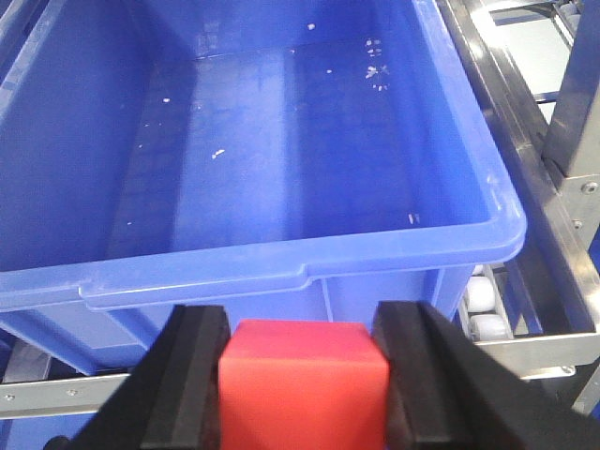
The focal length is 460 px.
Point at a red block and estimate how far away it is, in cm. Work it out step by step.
Pixel: (303, 384)
Edges: (219, 385), (387, 385)
Size in the image = 387 - 219 = 168 px
True size ≈ 3.1 cm
Distance = focal length · true size / size in the image = 460 · 3.1 / 168 = 8.5 cm
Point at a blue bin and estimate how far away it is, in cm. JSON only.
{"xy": [282, 158], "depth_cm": 52.6}
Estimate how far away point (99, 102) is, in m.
0.500
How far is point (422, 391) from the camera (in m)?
0.081
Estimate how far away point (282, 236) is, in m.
0.461
